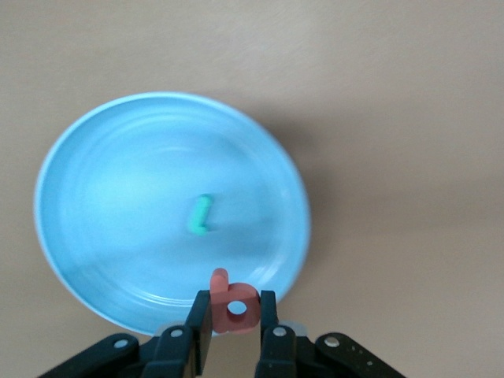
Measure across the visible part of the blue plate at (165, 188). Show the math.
Real size ≈ 19.2 cm
Edges: (40, 242), (296, 172)
Size in the image = √((296 − 40)² + (242 − 172)²) = 265 px
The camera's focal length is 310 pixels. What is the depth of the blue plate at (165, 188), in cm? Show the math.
Distance = focal length × real size ÷ size in the image = 310 × 19.2 ÷ 265 = 22.5 cm
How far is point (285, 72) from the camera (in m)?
0.216
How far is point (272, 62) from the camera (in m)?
0.214
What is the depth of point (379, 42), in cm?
21.2
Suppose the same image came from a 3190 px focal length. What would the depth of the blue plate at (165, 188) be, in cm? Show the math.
Distance = focal length × real size ÷ size in the image = 3190 × 19.2 ÷ 265 = 231.1 cm
